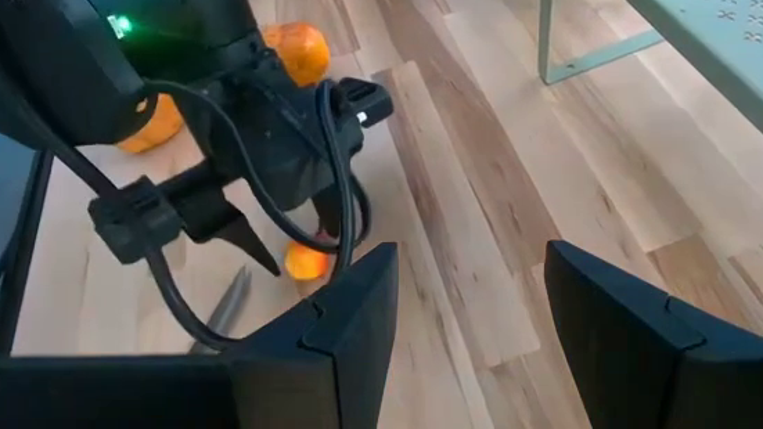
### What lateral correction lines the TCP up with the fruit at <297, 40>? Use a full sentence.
Measured sideways from the fingers, the position of the fruit at <297, 40> is 13.3 cm left.

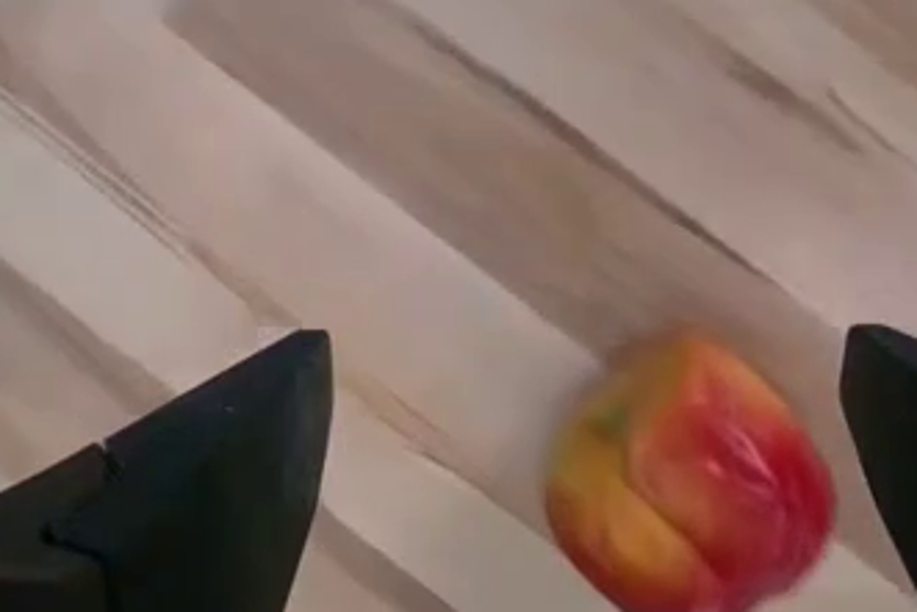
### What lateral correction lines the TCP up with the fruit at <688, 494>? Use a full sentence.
Measured sideways from the fingers, the position of the fruit at <688, 494> is 2.3 cm right.

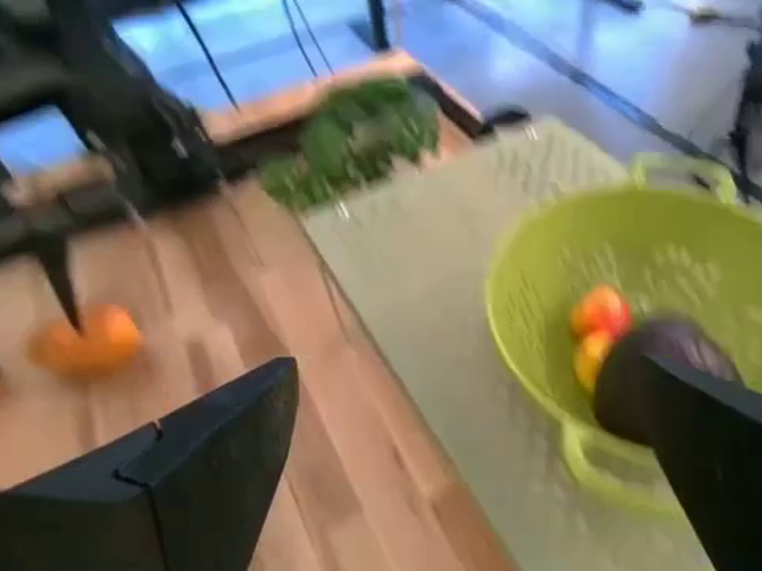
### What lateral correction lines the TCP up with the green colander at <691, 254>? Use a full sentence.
Measured sideways from the fingers, the position of the green colander at <691, 254> is 12.6 cm right.

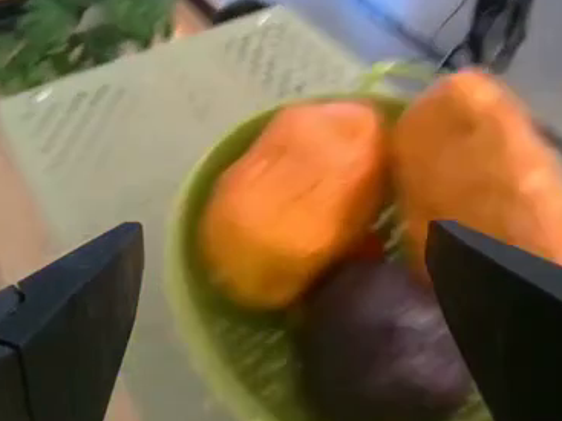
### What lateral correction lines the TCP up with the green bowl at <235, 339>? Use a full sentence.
Measured sideways from the fingers, the position of the green bowl at <235, 339> is 1.5 cm left.

